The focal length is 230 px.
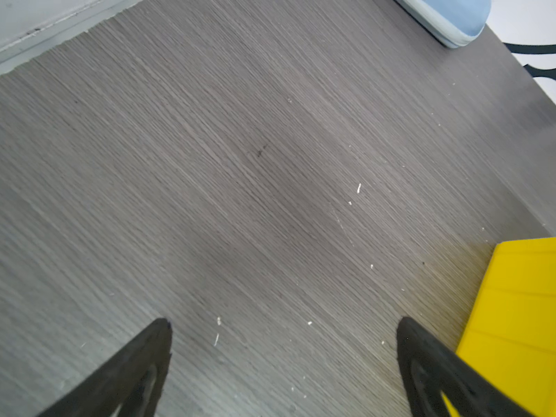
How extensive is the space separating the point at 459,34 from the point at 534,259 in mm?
257

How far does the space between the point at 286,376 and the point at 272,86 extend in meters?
0.223

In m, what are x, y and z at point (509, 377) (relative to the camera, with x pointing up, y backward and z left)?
(-0.119, -0.179, -0.174)

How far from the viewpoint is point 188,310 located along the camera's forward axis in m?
0.158

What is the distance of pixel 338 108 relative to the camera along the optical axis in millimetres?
233

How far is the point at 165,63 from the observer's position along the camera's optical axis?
0.619 feet

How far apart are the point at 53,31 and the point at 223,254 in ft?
0.652

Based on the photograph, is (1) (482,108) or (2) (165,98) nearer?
(2) (165,98)

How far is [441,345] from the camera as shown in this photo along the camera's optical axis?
0.256 ft

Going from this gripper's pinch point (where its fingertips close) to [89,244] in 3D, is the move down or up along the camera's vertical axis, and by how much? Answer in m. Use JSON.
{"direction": "up", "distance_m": 0.027}

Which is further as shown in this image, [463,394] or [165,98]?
[165,98]

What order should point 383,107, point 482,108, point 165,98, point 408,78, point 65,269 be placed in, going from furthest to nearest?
1. point 482,108
2. point 408,78
3. point 383,107
4. point 165,98
5. point 65,269

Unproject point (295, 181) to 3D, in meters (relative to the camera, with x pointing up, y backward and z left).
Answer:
(0.022, -0.202, -0.015)

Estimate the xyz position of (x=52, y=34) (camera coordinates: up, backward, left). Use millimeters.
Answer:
(119, -167, 166)

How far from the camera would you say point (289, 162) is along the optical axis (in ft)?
0.669

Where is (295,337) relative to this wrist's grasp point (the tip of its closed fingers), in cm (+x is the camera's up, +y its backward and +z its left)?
(-4.1, -8.1, -1.5)

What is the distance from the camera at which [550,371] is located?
0.538 ft

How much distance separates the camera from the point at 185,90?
0.189 m

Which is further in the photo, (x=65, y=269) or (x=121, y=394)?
(x=65, y=269)

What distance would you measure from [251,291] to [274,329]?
3.1 centimetres

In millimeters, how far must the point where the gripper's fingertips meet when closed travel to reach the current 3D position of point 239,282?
81

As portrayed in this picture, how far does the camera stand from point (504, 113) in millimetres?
326

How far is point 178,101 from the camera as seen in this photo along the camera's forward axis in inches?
7.30

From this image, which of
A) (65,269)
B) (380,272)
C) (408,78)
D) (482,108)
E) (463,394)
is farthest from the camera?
(482,108)

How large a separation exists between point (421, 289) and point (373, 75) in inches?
8.45

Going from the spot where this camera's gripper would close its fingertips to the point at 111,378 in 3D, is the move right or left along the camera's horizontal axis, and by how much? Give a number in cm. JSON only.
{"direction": "left", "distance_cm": 4.4}

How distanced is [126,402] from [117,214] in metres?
0.112
